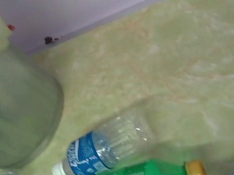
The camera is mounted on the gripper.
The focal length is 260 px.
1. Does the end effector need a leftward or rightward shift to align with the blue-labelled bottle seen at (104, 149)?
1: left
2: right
1
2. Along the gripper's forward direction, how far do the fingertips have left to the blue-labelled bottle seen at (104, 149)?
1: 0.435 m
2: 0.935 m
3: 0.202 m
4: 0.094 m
3
